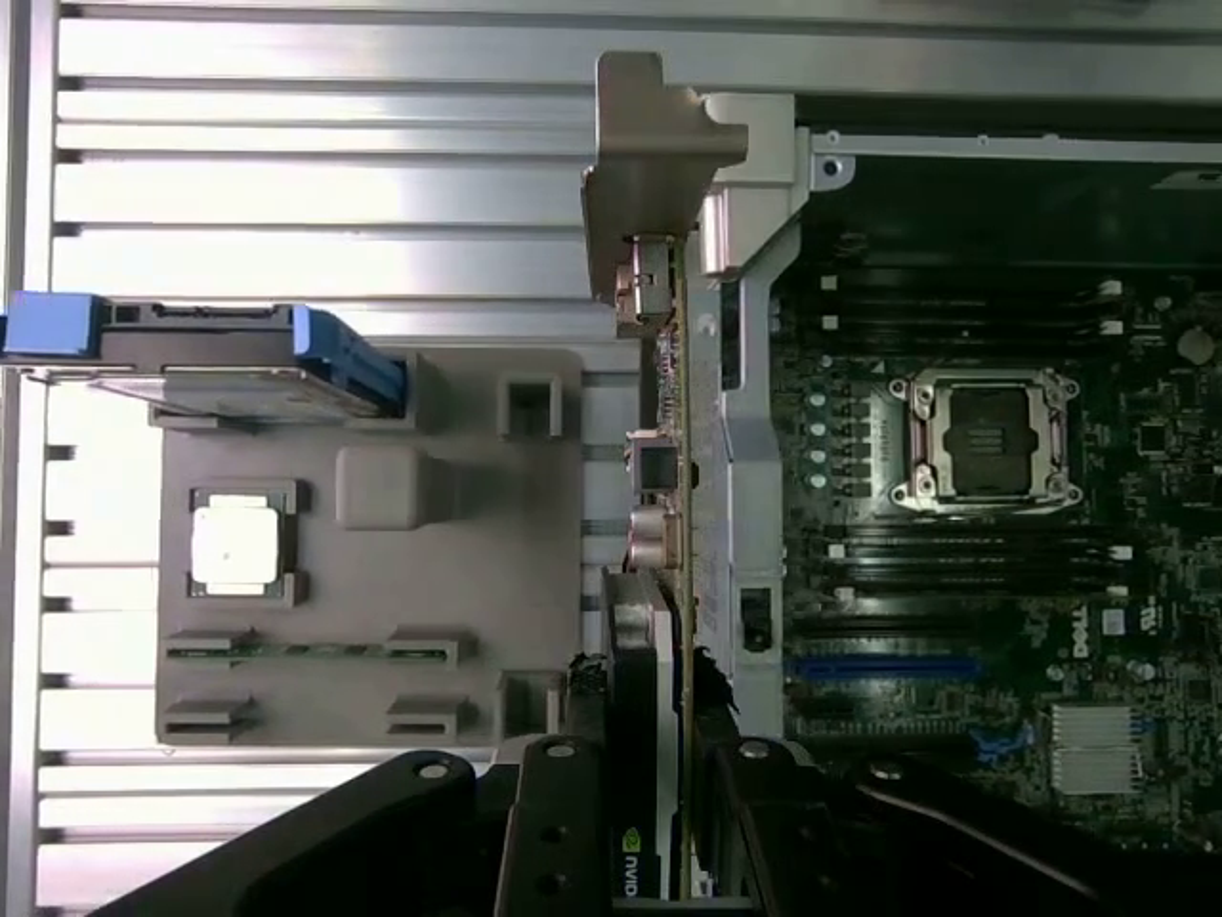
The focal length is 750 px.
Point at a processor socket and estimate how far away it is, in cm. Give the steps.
Position in the image: (986, 428)
Endpoints: (909, 443), (1068, 438)
Apparent size = sqrt((1068 - 909)**2 + (443 - 438)**2) = 159 px
Real size ~ 8.4 cm
Depth = focal length * real size / apparent size = 750 * 8.4 / 159 = 39.6 cm
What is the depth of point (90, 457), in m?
0.396
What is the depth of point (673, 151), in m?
0.118
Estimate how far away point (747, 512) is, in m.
0.235
